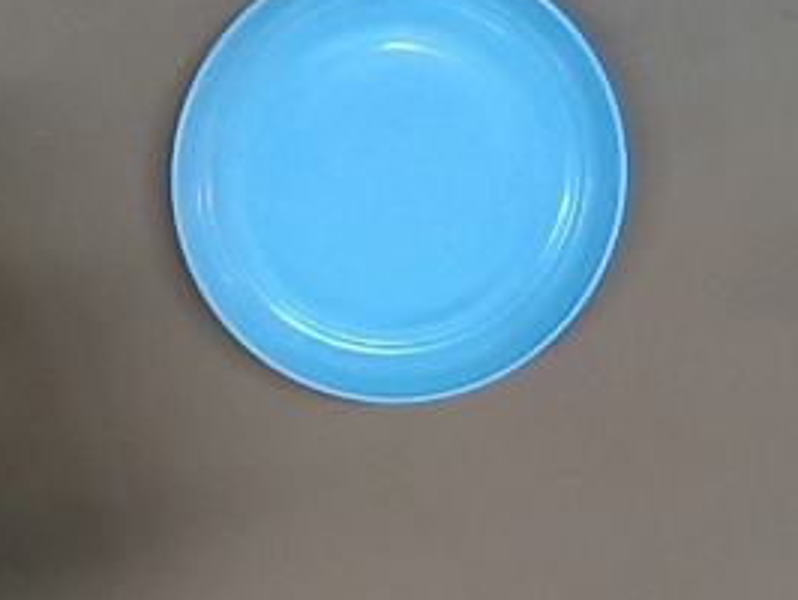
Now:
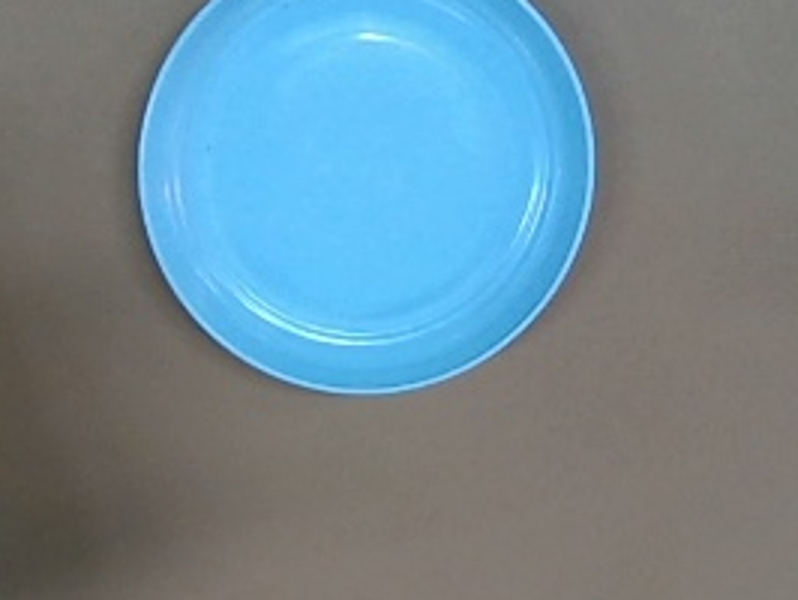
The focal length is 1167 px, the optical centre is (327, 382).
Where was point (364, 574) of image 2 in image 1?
[382, 583]
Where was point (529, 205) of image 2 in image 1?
[559, 218]
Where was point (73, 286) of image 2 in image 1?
[101, 287]
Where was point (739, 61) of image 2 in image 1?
[771, 79]
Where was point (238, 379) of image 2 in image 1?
[263, 385]
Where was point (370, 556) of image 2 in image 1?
[389, 565]
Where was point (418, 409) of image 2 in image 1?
[441, 419]
